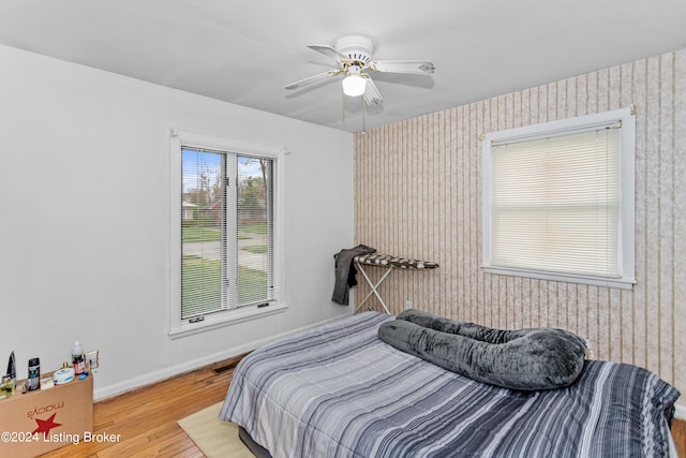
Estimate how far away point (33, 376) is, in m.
1.965
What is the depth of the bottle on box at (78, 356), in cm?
218.1
